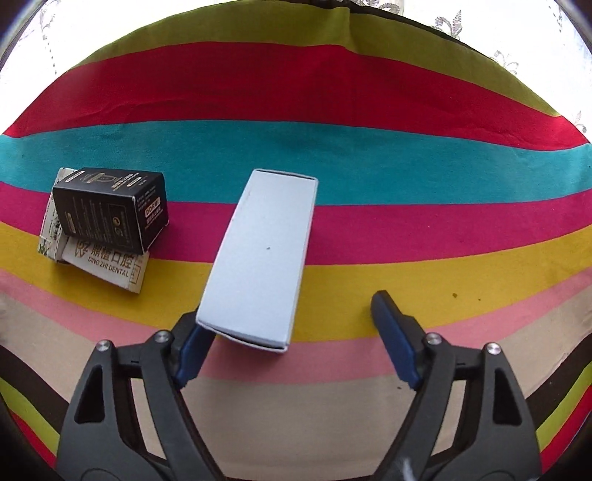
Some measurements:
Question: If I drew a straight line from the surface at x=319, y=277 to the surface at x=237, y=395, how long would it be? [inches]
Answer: 3.1 in.

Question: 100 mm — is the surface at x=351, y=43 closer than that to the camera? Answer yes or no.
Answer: No.

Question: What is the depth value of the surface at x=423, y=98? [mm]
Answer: 155 mm.

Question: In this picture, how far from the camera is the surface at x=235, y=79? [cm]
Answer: 14.8 cm.

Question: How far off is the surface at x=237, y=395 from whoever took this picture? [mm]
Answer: 89 mm.

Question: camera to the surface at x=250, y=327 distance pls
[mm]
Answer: 71 mm.

